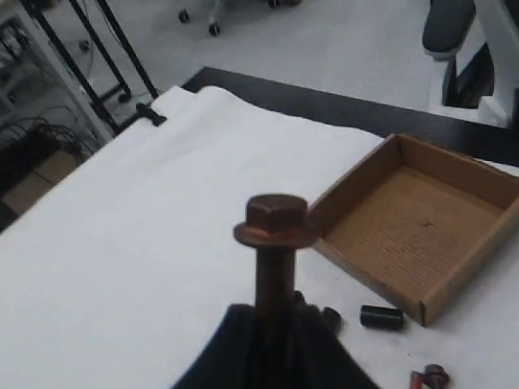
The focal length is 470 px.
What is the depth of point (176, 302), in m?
0.496
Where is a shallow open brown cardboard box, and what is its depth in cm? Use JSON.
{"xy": [465, 272], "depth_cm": 39.4}
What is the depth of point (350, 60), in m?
2.086
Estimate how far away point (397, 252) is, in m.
0.454
